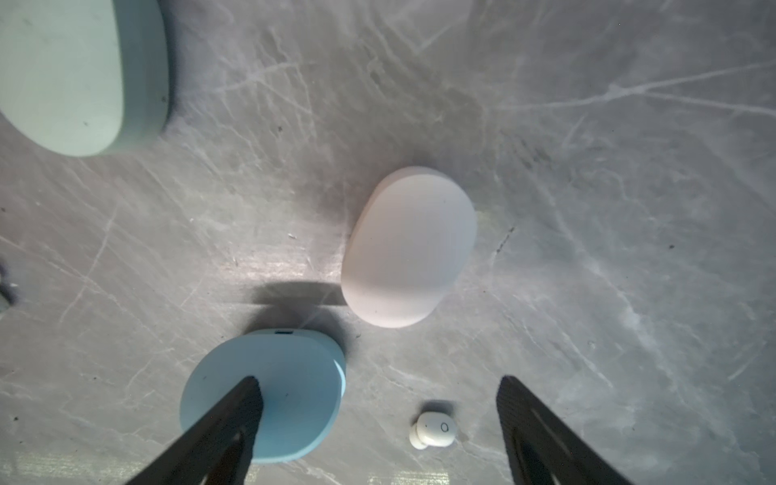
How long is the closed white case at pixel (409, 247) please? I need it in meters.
0.059
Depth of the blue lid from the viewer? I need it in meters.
0.112
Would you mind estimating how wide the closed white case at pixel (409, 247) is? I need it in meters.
0.041
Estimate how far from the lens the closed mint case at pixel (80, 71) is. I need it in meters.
0.076
